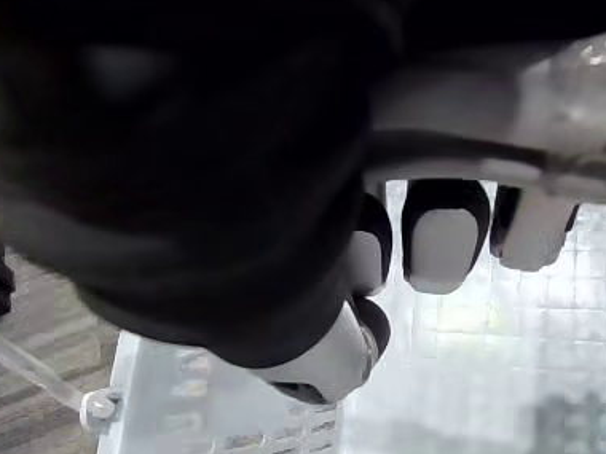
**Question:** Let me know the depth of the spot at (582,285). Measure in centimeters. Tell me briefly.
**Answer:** From where the picture was taken, the spot at (582,285) is about 29.9 cm away.

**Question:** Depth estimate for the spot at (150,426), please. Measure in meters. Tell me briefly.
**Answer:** In this image, the depth of the spot at (150,426) is roughly 0.212 m.

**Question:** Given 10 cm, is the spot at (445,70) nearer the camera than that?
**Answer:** yes

